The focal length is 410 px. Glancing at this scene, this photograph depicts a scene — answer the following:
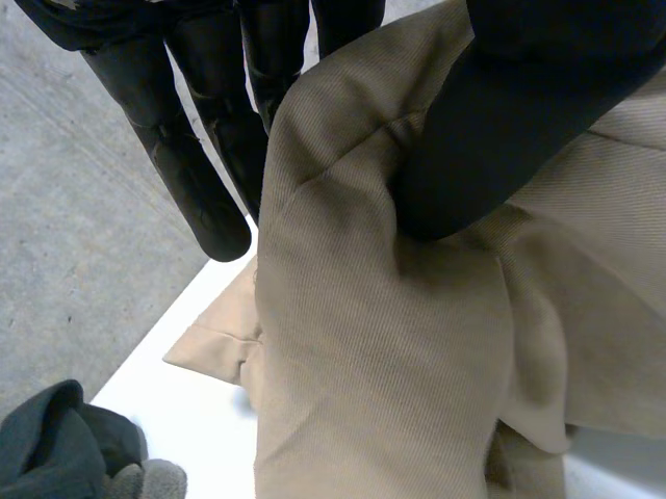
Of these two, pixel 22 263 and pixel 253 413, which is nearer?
pixel 253 413

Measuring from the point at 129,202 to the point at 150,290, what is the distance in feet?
0.46

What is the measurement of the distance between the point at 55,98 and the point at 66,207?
14.8 cm

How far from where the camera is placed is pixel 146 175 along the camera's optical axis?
24.51 inches

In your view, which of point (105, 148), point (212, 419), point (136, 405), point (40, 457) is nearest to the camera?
point (40, 457)

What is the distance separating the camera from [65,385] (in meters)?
0.34

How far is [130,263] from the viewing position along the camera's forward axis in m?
0.62

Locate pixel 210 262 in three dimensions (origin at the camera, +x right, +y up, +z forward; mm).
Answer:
(-203, -16, 674)

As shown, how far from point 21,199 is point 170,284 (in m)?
0.23

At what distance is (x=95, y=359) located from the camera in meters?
0.60

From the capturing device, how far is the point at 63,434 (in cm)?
31.8

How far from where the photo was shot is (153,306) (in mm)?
642

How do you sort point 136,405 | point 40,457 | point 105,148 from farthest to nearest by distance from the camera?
point 105,148 > point 136,405 > point 40,457

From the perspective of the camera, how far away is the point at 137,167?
614 mm

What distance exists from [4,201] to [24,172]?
1.77 inches

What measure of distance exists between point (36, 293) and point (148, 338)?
0.16 m

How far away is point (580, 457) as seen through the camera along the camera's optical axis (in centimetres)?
18.8

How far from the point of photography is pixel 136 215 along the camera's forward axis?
0.62 m

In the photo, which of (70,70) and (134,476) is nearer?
(134,476)

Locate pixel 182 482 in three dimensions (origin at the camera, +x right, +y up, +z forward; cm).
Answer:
(-11.9, -18.1, 31.9)

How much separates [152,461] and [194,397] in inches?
2.72

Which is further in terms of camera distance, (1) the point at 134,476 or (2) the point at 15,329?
(2) the point at 15,329

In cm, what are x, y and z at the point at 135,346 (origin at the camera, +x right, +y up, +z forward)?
(-30.7, -14.6, 63.0)
